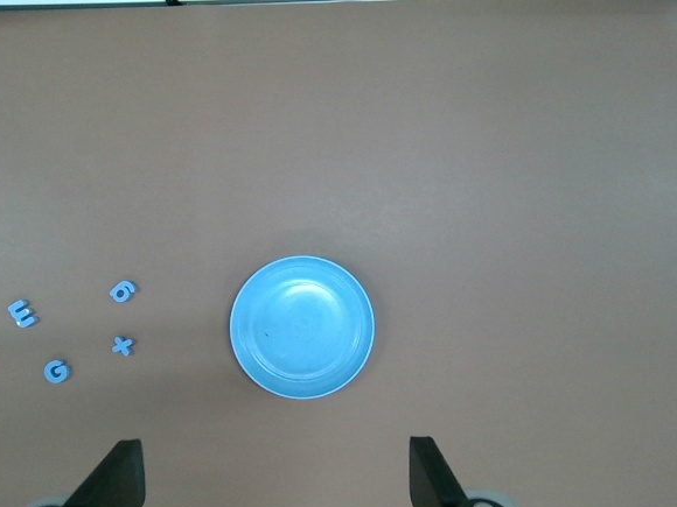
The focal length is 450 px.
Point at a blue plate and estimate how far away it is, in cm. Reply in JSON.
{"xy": [301, 315], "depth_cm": 64.0}
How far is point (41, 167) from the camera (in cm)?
62.7
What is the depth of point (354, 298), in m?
0.631
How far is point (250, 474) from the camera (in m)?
0.650
